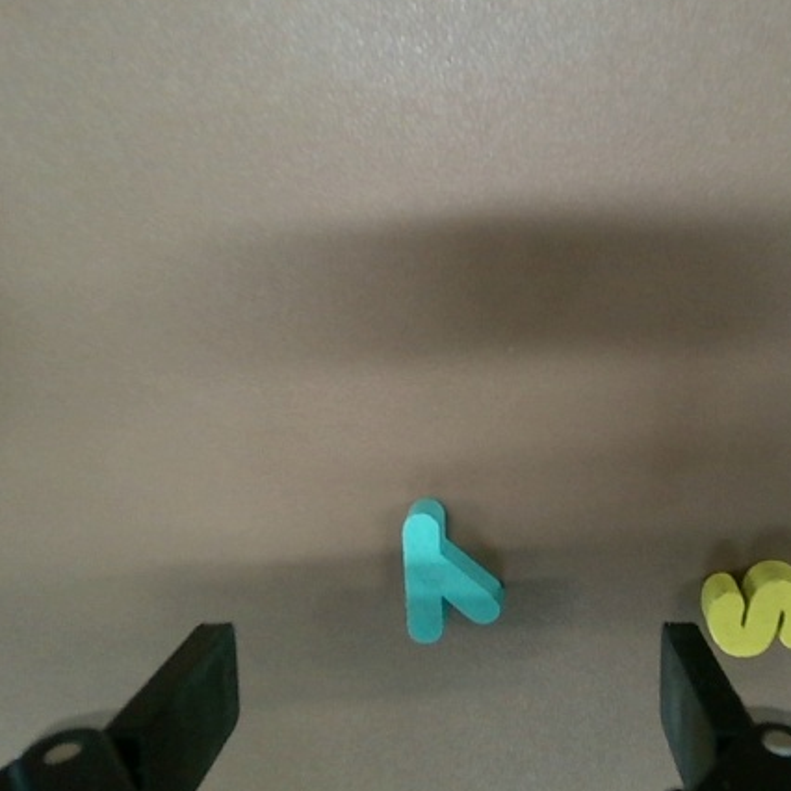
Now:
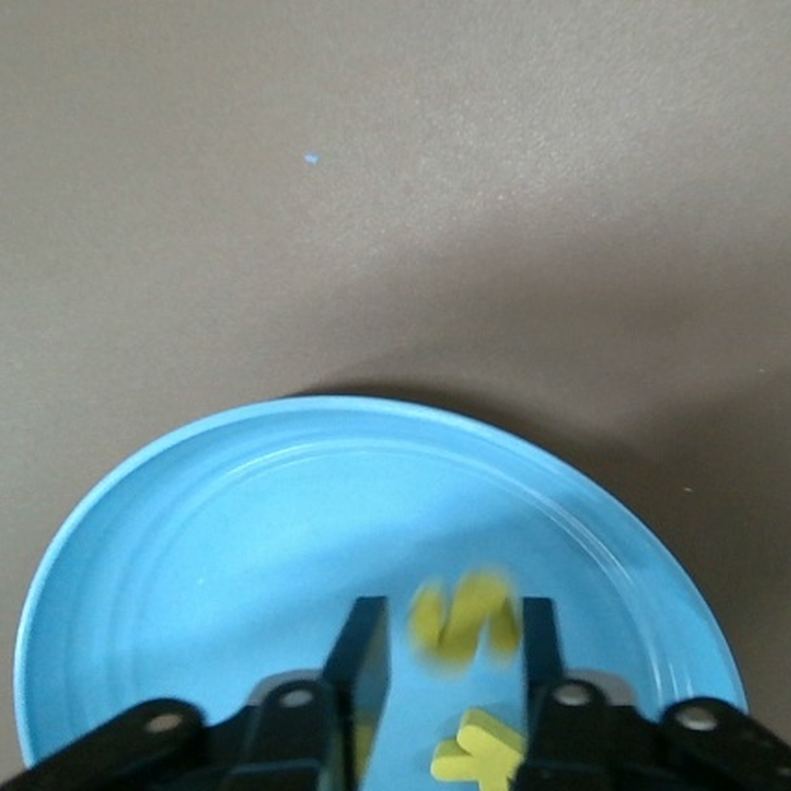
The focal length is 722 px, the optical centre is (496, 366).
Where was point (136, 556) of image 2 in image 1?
out of view
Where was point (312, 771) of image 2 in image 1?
on the gripper
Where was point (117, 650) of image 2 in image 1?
out of view
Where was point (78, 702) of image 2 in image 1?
out of view
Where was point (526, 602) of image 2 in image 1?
on the gripper
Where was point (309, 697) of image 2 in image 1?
on the gripper
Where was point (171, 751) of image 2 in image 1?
on the gripper
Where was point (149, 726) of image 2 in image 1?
on the gripper
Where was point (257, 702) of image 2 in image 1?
on the gripper
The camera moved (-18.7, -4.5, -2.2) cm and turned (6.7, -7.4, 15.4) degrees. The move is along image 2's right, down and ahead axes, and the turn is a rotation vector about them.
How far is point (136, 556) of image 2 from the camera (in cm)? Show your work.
In image 1: out of view, so can't triangulate
Estimated depth ≈ 19.6 cm
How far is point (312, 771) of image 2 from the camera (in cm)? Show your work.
In image 1: it moves with the camera, so can't triangulate
Estimated depth ≈ 9.1 cm
